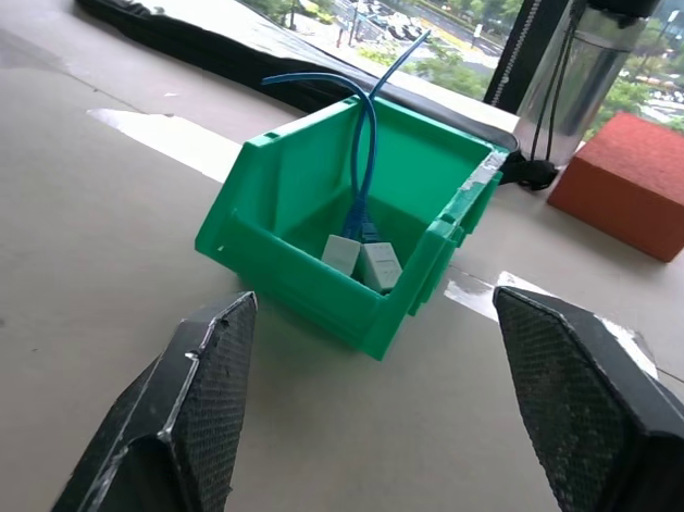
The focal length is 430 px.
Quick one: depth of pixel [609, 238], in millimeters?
Approx. 408 mm
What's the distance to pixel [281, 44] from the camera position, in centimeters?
Approx. 52.8 cm
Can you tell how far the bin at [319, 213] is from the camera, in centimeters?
Approx. 31.3 cm
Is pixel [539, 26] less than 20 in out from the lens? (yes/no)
No
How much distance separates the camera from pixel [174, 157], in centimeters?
Approx. 35.4 cm
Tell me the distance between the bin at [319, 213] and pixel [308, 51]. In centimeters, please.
Approx. 31.3 cm
